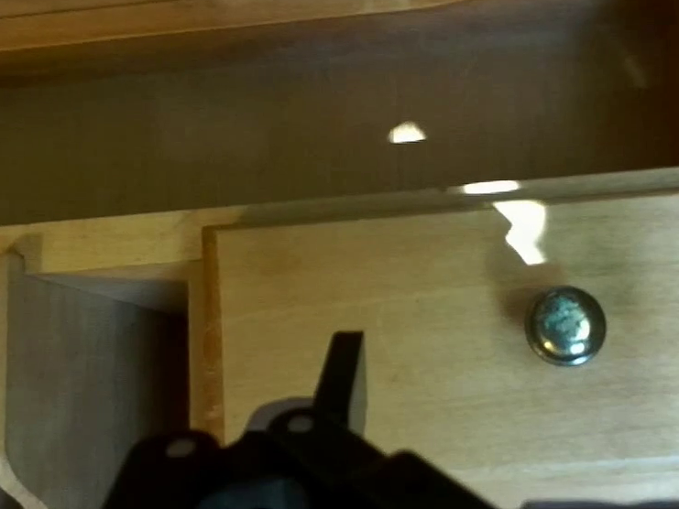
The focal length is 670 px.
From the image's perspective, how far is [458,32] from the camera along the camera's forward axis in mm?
377

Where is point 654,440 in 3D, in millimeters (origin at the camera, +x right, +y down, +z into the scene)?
(89, 53, 180)

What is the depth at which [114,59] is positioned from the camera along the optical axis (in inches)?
15.73

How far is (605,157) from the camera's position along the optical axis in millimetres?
352

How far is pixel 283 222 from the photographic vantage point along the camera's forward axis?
8.47 inches

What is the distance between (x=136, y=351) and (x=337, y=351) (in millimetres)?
186

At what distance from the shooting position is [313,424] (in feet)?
0.38

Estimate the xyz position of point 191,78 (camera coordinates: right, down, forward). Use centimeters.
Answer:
(-8.5, -10.3, 41.0)

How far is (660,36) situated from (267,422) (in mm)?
342

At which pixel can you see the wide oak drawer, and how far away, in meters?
(465, 330), 0.192 meters

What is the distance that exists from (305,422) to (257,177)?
11.29 inches

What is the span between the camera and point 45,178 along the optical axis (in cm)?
41.3

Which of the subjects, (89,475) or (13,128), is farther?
(13,128)

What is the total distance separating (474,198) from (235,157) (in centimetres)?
21.5

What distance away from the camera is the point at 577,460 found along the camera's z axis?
0.18 m

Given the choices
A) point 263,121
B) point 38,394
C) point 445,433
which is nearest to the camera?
point 445,433

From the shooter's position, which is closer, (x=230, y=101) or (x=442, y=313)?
(x=442, y=313)

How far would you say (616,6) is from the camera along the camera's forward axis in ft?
1.16
